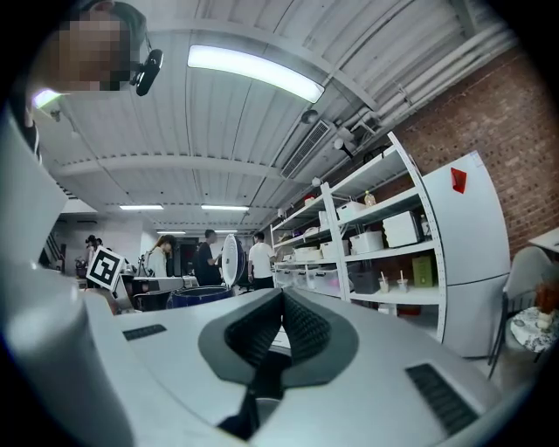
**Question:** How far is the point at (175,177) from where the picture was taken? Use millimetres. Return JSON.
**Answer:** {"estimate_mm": 2220}

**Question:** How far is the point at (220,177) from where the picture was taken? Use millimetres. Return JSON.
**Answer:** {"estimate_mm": 2572}

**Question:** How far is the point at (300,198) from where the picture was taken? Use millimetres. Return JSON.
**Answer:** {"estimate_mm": 3214}

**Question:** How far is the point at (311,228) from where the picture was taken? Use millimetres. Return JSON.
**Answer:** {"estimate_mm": 2029}

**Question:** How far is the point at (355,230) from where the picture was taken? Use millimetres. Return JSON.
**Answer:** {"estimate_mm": 1848}

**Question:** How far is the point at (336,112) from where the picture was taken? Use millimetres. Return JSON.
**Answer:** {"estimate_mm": 1423}

